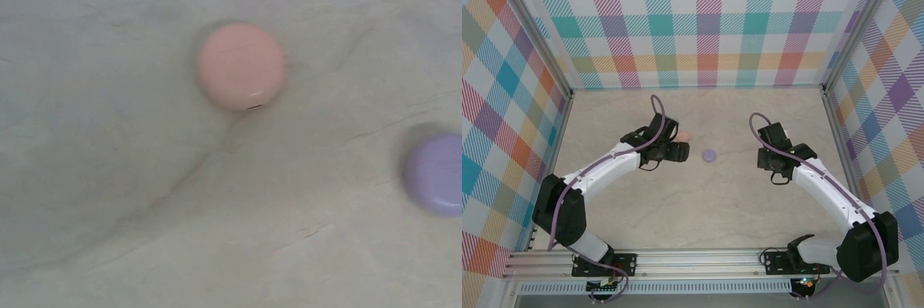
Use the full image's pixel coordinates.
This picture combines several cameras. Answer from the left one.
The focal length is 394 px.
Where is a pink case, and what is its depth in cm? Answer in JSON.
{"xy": [241, 66], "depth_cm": 21.8}
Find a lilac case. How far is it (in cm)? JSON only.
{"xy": [449, 174], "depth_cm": 23.0}
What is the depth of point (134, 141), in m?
0.224
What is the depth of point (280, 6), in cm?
24.6
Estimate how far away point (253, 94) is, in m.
0.219
